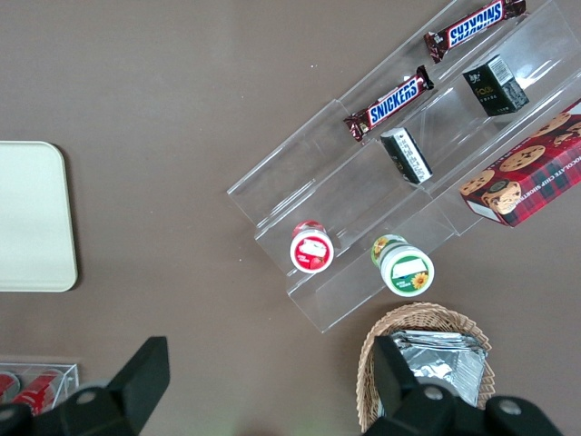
- Can you tell how far point (339, 143) is from the camera?
- 22.9 inches
- the depth at point (476, 146)?
- 22.3 inches
- Relative to the camera, is point (79, 294) farther off than point (438, 30)? Write 1 for yes and 0 for no.
- 1
- Depth estimate for point (392, 44), please.
- 21.8 inches
